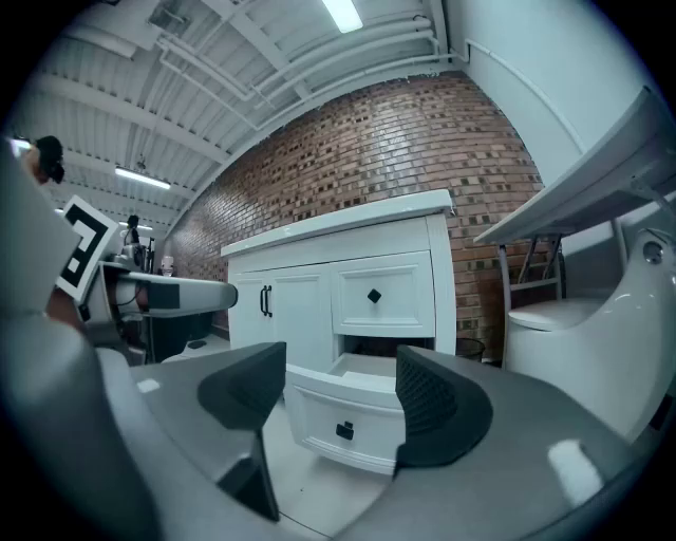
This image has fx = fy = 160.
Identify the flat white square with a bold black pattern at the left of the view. A printed fiducial marker
Report the point-to-point distance between the spot at [330, 154] and the drawer at [349, 416]. Give it in cm. Return JSON. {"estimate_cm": 143.7}
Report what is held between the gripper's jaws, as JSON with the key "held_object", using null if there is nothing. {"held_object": null}
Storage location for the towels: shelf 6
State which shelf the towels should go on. Shelf 6
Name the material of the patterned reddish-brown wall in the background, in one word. Brick
is the spot at [337, 394] further away than 44 cm from cam
Return JSON. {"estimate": false}
